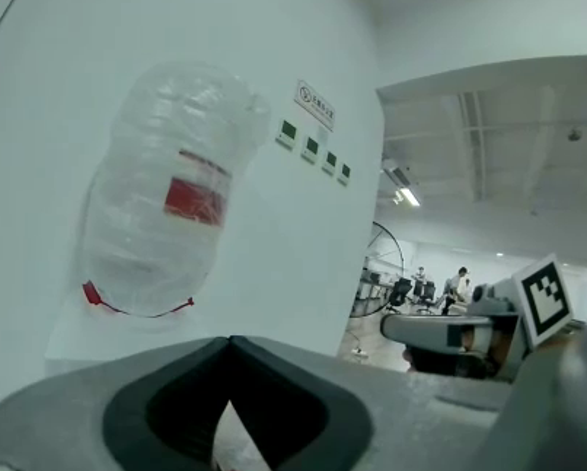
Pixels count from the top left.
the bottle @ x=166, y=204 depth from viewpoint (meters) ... 0.28
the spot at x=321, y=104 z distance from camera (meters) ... 0.90
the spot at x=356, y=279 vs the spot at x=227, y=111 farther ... spot at x=356, y=279
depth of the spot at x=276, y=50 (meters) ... 0.69
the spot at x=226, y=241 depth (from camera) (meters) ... 0.63
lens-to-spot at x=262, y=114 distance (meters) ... 0.36
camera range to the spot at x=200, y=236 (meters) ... 0.33
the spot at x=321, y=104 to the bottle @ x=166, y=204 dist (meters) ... 0.88
